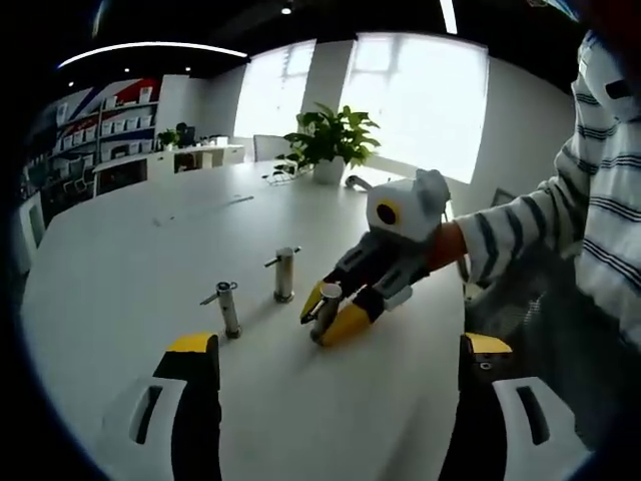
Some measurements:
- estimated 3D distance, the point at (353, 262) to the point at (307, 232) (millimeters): 214
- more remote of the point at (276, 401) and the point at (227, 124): point at (227, 124)
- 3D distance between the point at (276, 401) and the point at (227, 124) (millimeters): 4946
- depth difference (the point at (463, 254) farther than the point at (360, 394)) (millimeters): 80
